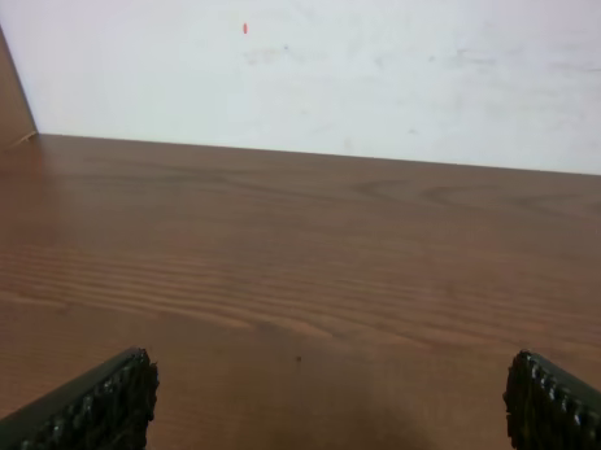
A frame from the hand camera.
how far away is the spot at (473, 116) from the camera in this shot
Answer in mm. Maybe 548 mm.
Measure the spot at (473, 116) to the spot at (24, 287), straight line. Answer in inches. Best guess: 21.1 in.
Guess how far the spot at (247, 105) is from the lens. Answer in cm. About 60.1 cm from the camera.
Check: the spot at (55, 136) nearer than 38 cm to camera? no
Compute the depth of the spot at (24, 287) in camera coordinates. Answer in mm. It's 375 mm away.
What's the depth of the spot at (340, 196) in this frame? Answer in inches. The camera is 19.9 in from the spot at (340, 196).
